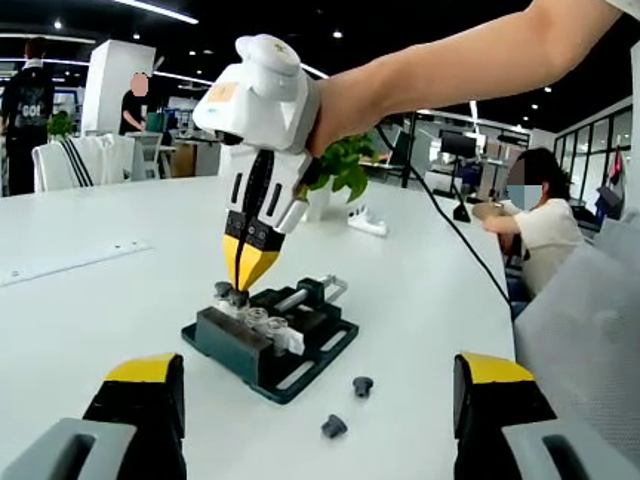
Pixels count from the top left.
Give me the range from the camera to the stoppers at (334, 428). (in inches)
8.2 inches
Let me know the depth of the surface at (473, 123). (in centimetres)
497.5 centimetres
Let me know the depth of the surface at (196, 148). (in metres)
4.495 metres
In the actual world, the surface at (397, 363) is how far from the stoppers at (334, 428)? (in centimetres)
12.7 centimetres
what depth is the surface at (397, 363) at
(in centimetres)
31.2 centimetres
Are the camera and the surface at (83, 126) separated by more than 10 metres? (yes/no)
no
